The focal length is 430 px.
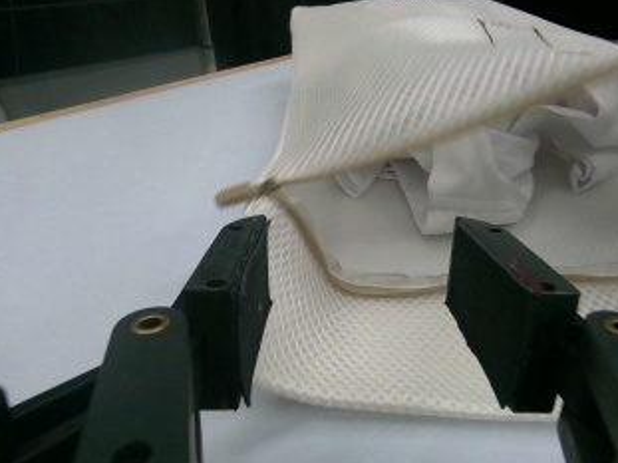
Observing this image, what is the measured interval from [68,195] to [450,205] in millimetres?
240

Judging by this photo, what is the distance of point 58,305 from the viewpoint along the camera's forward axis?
0.206 m

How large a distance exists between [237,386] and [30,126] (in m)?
0.393

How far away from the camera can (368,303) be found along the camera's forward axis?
0.202 m

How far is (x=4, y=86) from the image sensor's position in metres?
1.360

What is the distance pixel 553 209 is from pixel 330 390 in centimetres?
18.0

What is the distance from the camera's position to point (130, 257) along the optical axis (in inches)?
9.19

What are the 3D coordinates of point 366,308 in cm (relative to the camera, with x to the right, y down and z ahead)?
(2.7, 3.6, 19.9)

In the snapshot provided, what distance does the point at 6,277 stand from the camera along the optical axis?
222 mm

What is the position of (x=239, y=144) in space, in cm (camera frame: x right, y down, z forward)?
(-5.5, -7.0, 34.5)

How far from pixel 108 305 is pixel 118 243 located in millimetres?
49

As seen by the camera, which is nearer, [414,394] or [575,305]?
[575,305]

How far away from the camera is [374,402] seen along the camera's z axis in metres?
0.159

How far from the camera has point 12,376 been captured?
0.571 ft

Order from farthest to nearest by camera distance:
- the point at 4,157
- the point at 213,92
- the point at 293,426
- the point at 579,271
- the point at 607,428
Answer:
the point at 213,92, the point at 4,157, the point at 579,271, the point at 293,426, the point at 607,428

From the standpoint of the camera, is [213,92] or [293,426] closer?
[293,426]

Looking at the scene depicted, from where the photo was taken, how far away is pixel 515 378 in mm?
75

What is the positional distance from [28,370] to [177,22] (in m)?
1.651

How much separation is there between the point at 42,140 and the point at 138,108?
0.090 metres

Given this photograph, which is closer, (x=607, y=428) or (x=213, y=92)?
(x=607, y=428)

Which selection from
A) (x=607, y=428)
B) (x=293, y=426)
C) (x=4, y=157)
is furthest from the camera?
(x=4, y=157)

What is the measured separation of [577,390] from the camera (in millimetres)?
68

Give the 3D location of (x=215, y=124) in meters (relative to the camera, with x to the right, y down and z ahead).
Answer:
(-0.081, -0.094, 0.377)
